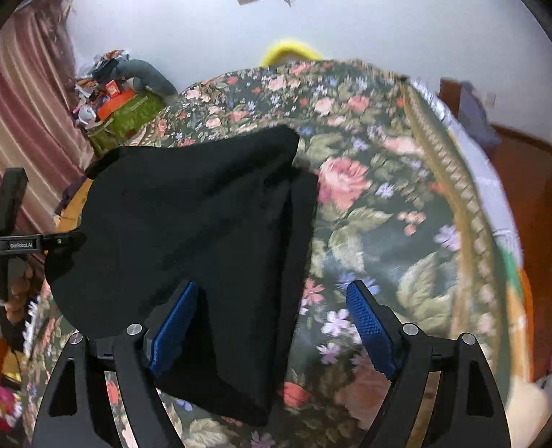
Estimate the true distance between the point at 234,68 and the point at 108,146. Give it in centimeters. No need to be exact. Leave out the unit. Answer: 108
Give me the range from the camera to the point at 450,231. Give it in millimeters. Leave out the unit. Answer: 116
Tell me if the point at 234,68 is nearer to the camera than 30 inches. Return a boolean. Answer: false
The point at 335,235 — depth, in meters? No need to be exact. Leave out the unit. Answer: 0.15
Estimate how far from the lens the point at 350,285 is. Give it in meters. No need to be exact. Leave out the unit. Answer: 0.11
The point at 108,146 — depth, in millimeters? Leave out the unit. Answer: 1267
